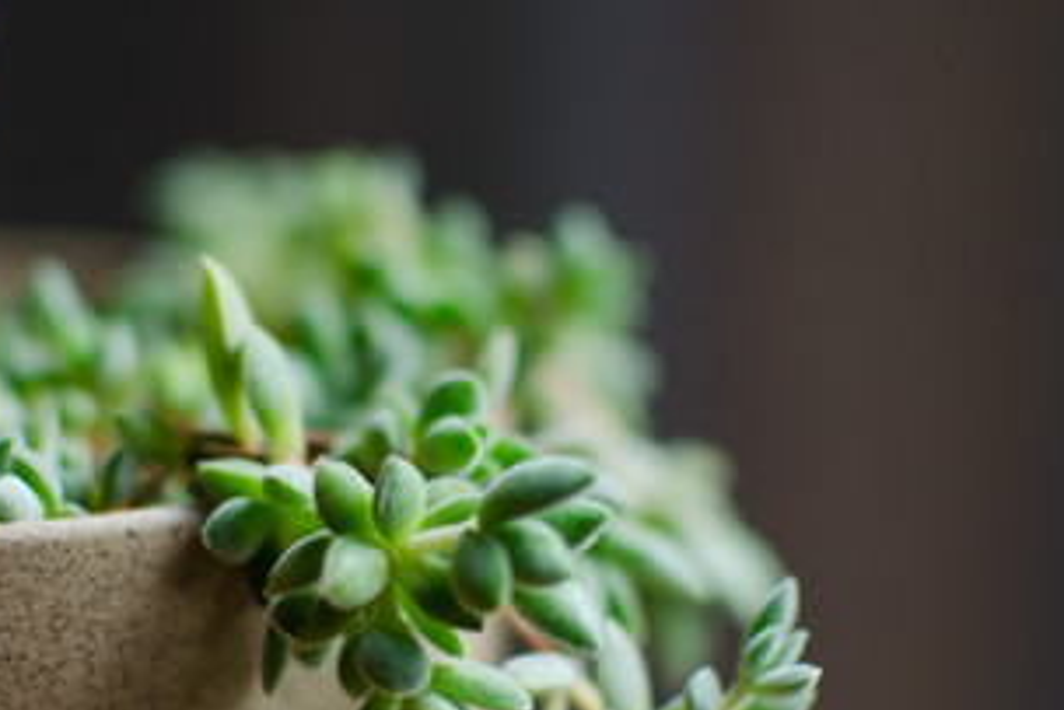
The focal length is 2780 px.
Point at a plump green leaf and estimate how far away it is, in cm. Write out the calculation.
Pixel: (225, 344)
Endpoints: (215, 260), (239, 438)
Size in pixels = sqrt((239 - 215)^2 + (438 - 260)^2) = 180 px
Actual size ≈ 1.9 cm
Distance = focal length * actual size / size in pixels = 2780 * 1.9 / 180 = 29.3 cm
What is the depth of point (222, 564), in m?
0.279
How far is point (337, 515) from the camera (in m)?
0.269
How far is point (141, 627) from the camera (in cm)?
27.4
